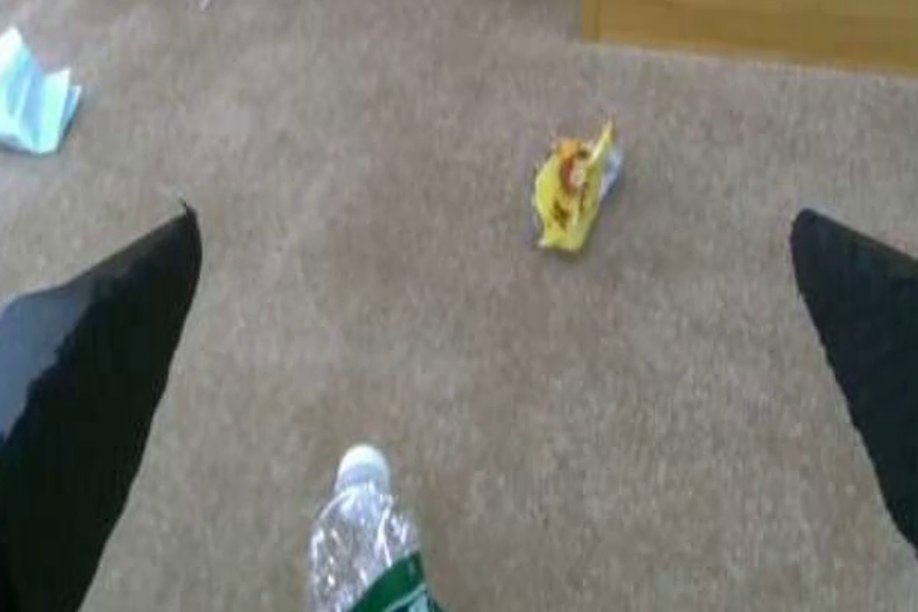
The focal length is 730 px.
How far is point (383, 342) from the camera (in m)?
0.523
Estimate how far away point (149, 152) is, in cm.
70.0
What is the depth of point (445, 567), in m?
0.419
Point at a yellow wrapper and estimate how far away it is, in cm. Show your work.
Pixel: (573, 190)
Edge pixels: (542, 247), (594, 137)
Span in the image = √((594 − 542)² + (247 − 137)²) = 122 px
True span ≈ 8.9 cm
Depth = focal length × true span / span in the image = 730 × 8.9 / 122 = 53.3 cm
